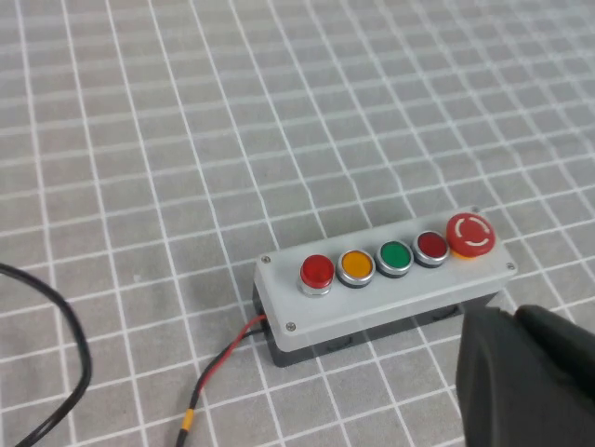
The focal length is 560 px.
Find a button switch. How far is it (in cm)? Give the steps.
Pixel: (430, 247)
Edge pixels: (425, 232), (435, 266)
Span in the image = sqrt((435 - 425)^2 + (266 - 232)^2) = 35 px
Physical span ≈ 2.9 cm
Distance = focal length * physical span / span in the image = 560 * 2.9 / 35 = 46.4 cm
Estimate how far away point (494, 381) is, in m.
0.09
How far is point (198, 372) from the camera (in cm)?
45.6
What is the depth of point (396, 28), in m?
0.75
